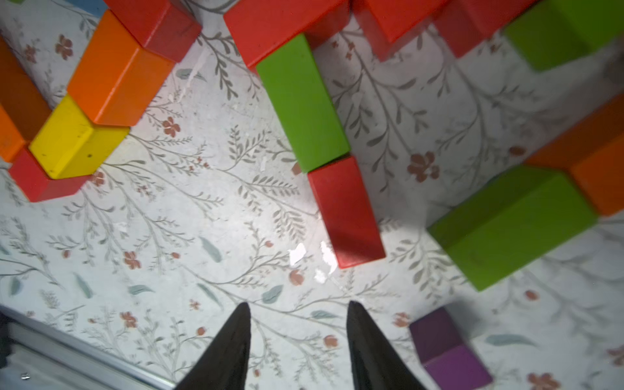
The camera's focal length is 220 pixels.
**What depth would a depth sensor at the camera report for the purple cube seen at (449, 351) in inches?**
5.0

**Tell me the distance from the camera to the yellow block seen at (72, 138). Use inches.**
5.9

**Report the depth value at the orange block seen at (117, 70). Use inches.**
5.2

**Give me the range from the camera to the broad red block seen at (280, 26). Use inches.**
4.3

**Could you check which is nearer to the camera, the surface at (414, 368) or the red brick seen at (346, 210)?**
red brick seen at (346, 210)

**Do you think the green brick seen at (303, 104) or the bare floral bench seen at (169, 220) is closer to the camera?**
green brick

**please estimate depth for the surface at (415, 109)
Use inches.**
5.2

